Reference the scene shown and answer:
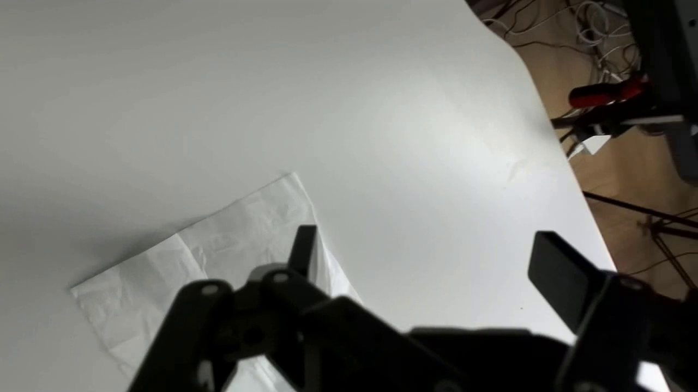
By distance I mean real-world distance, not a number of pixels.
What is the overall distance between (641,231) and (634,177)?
7.01 inches

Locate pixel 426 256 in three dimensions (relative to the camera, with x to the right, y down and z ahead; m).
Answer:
(0.072, 0.056, 0.381)

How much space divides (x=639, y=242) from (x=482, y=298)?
48.19 inches

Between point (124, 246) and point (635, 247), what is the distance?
1494 mm

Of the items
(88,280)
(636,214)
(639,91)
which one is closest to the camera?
(88,280)

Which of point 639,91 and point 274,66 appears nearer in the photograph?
point 274,66

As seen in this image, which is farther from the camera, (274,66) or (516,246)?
(516,246)

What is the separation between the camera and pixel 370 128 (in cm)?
35.6

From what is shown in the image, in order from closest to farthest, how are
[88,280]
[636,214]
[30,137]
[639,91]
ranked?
[30,137] → [88,280] → [639,91] → [636,214]

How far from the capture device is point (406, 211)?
372 mm

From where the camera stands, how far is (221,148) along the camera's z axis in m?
0.332

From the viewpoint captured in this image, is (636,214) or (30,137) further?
(636,214)

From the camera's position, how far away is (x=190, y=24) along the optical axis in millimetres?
316

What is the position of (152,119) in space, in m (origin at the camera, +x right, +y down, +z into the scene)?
(-0.158, -0.063, 0.319)

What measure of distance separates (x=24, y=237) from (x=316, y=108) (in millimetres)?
251

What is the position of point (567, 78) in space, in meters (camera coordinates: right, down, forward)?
(0.686, -0.378, 1.267)

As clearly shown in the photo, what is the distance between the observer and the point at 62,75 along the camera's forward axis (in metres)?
0.302

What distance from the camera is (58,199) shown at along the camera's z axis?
312 mm

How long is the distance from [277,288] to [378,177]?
26.0 cm

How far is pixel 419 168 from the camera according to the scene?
0.370m

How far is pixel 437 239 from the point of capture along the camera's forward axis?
0.382 m

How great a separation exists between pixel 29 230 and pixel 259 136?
19.0 cm

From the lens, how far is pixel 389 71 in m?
0.353
